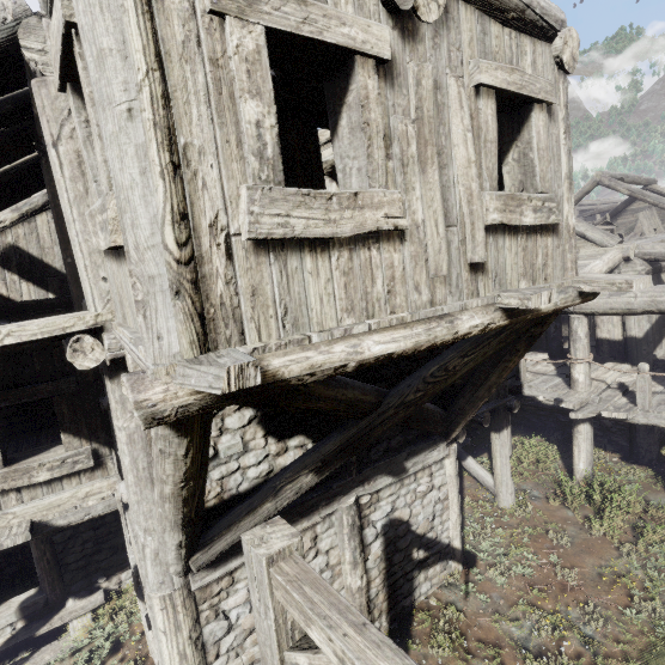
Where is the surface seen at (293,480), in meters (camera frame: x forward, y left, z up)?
(4.23, 0.43, -1.66)

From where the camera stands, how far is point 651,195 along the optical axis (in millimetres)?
16371

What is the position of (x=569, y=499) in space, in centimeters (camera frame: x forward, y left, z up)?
(843, -532, -375)

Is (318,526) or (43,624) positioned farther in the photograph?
(43,624)

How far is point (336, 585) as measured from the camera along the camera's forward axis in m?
5.68

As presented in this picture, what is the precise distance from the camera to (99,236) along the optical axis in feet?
9.89

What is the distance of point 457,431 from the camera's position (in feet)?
21.5

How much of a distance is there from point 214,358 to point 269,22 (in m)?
2.02

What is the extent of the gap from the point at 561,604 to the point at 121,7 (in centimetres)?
917

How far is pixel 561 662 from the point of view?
5.56 metres

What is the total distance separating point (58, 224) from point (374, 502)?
6.34 m

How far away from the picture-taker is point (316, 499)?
5282mm

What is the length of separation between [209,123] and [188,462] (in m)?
2.18

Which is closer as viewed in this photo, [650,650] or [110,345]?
[110,345]

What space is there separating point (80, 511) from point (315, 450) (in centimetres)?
434

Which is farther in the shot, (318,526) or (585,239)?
(585,239)

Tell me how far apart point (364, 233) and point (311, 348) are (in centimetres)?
98

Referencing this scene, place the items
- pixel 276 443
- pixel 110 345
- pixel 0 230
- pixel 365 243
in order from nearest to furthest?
pixel 365 243 → pixel 110 345 → pixel 276 443 → pixel 0 230

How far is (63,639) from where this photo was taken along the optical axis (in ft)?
24.8

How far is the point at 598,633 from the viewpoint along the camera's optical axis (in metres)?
5.88

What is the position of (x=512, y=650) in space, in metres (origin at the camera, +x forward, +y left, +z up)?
(5.83, -2.82, -4.98)

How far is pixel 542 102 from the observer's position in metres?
4.06

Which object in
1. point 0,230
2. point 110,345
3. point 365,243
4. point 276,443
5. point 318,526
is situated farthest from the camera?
point 0,230
